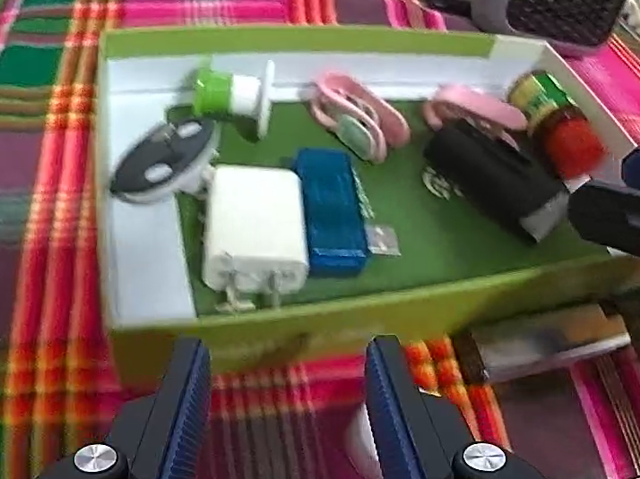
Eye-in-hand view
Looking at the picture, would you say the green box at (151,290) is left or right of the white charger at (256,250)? Left.
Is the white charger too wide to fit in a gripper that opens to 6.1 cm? No.
